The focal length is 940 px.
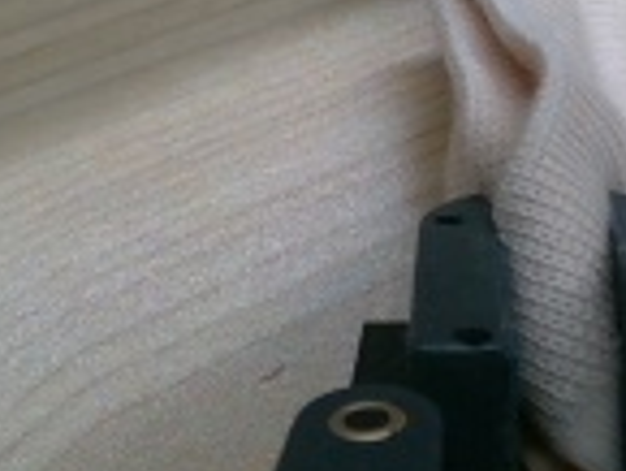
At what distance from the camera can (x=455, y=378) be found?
0.075 meters

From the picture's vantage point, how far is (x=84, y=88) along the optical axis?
0.413ft

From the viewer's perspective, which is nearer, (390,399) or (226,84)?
(390,399)

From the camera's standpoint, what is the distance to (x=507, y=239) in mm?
92

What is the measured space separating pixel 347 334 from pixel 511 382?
0.131 feet

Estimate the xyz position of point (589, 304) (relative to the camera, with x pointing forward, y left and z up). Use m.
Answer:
(0.089, -0.027, -0.007)

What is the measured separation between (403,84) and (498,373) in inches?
2.47

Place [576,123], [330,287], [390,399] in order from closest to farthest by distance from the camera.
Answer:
1. [390,399]
2. [576,123]
3. [330,287]

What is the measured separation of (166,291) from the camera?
0.114 m

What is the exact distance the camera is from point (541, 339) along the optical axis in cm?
8.9

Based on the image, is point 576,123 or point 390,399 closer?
point 390,399

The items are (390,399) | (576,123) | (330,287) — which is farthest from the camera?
(330,287)

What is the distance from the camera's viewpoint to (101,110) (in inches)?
4.91

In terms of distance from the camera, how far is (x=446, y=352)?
7.4 cm

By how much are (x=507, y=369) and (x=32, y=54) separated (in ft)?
0.269

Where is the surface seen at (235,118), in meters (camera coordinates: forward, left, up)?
(0.125, 0.009, 0.015)

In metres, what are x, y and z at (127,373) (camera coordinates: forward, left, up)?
(0.110, 0.020, -0.015)

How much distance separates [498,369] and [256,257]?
4.8cm

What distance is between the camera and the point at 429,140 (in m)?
0.124

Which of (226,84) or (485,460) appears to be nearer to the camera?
(485,460)

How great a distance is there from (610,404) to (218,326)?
0.047 meters

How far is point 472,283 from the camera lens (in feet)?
0.273

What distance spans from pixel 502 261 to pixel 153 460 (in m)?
0.045
